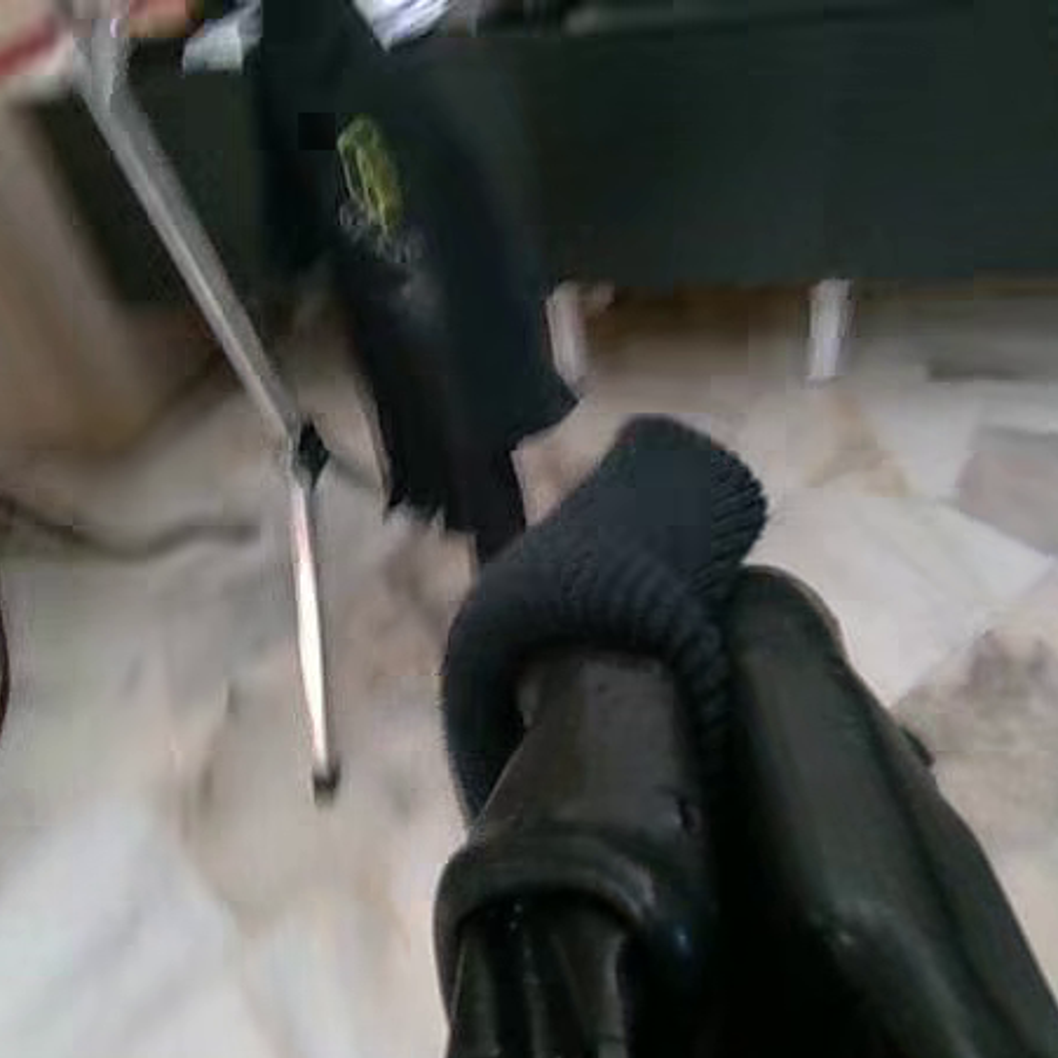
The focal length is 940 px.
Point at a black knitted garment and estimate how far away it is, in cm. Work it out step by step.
Position in the image: (629, 564)
Opposite edges: (468, 599), (721, 647)
Apparent size = sqrt((721 - 468)^2 + (647 - 599)^2) = 258 px
Actual size: about 2.1 cm
Depth = focal length * actual size / apparent size = 940 * 2.1 / 258 = 7.7 cm
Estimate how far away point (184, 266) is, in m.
0.824
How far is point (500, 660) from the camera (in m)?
0.076
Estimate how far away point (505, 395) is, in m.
0.671
